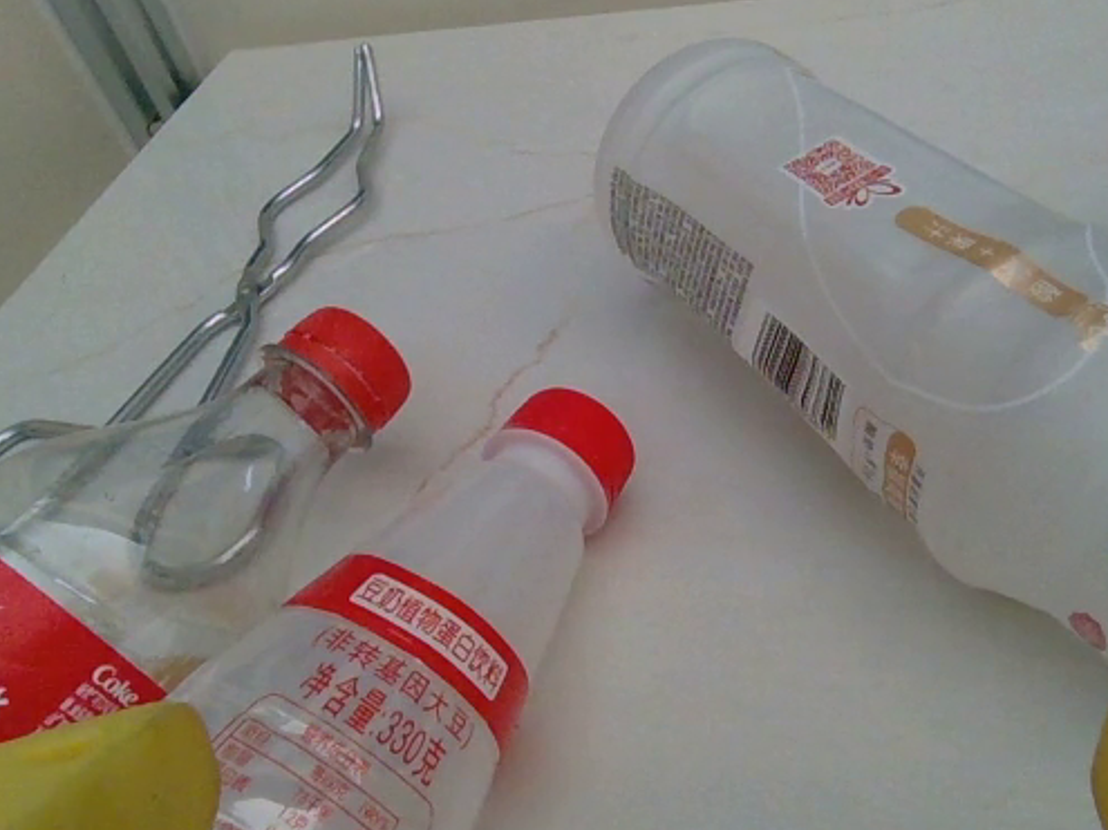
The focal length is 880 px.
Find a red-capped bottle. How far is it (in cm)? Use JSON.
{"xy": [363, 710], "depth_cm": 12.4}
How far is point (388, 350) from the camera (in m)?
0.203
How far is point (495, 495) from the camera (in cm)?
16.7
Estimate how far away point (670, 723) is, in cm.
16.8
